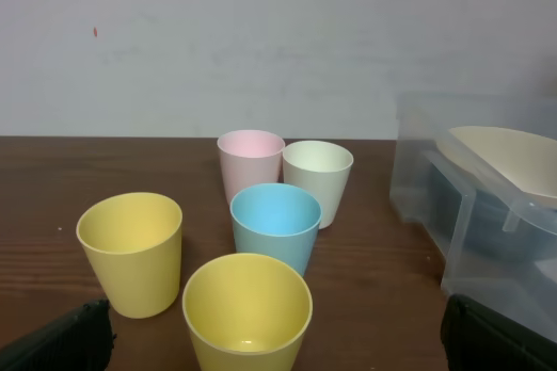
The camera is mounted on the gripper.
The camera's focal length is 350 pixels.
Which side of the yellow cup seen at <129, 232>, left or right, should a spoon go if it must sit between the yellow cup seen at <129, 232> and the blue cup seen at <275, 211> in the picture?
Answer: right
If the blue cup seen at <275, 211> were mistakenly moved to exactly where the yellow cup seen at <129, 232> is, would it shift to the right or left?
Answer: left
